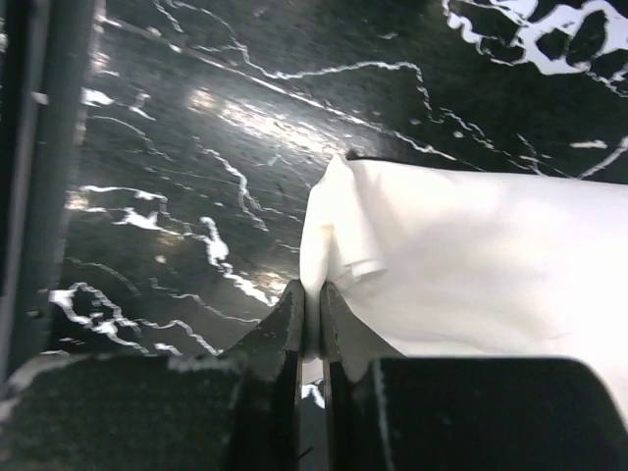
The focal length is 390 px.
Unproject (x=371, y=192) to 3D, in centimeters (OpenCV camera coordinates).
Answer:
(2.0, -1.8, 14.8)

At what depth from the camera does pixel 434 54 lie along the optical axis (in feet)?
0.457

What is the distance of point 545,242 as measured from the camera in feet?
0.466

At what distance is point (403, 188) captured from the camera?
0.145m

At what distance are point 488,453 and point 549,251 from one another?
13.7 cm

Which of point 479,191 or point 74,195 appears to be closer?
point 479,191

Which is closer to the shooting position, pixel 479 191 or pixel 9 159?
pixel 479 191

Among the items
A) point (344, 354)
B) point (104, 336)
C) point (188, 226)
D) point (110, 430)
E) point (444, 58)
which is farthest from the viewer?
point (104, 336)

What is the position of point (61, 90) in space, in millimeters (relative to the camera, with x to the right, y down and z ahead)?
(-127, -73, 187)

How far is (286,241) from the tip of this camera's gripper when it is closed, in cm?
3.0

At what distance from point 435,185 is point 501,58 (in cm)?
5.0

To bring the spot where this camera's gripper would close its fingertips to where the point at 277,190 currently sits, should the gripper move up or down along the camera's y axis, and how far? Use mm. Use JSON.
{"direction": "up", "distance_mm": 40}

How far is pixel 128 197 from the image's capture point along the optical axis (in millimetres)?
178

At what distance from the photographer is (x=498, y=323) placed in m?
0.154

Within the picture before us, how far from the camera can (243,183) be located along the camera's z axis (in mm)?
166

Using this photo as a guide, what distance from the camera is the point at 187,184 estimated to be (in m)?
0.171

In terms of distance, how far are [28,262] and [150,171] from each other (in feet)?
0.371

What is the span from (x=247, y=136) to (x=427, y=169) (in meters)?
0.074

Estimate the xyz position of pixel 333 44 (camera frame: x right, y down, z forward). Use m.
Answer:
(0.006, -0.074, 0.145)

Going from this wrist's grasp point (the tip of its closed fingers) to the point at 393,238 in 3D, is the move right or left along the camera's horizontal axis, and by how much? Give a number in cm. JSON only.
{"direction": "right", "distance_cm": 3.2}

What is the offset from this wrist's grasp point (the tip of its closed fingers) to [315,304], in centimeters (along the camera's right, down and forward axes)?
(0.1, -0.1, -3.8)

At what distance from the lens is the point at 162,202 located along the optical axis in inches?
6.91

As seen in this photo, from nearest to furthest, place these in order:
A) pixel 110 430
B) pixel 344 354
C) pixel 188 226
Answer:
1. pixel 110 430
2. pixel 344 354
3. pixel 188 226

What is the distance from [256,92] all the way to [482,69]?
86 millimetres

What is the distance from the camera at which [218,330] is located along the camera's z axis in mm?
187

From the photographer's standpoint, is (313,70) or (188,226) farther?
(188,226)

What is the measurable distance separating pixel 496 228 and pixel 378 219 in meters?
0.044
